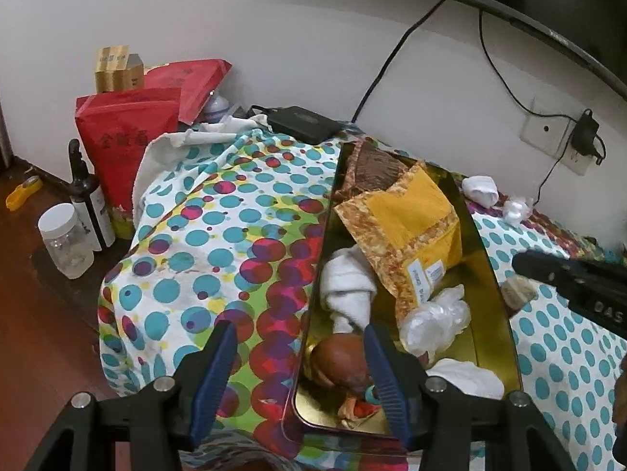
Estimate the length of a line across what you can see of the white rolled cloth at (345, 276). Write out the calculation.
Real size: about 5.9 cm
Edge pixels: (340, 249), (355, 326)
Size in the image = sqrt((355 - 340)^2 + (326 - 249)^2) = 78 px
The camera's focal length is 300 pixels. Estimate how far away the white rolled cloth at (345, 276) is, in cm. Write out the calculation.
Depth = focal length * real size / size in the image = 300 * 5.9 / 78 = 22.7 cm
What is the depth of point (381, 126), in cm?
51.5
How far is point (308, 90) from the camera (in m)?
0.52
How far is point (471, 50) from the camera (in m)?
0.35
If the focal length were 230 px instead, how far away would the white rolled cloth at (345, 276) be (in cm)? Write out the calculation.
Depth = focal length * real size / size in the image = 230 * 5.9 / 78 = 17.4 cm
